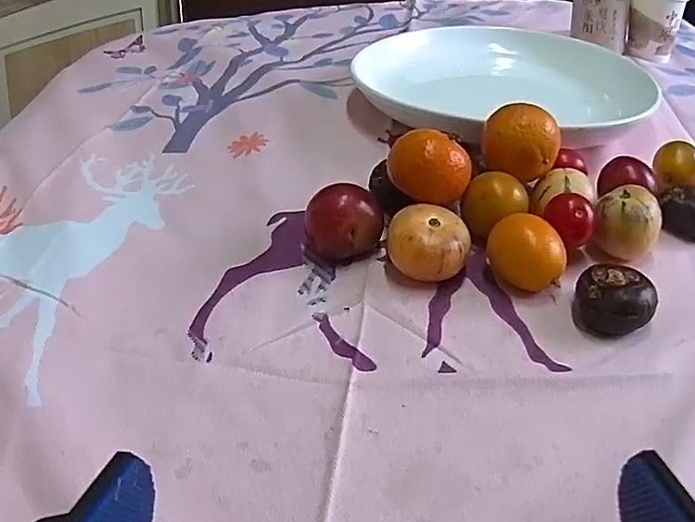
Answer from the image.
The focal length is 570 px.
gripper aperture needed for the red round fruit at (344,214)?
4.1 cm.
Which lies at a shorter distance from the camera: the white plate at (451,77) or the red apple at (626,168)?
The red apple.
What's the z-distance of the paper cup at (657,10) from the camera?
51.0 cm.
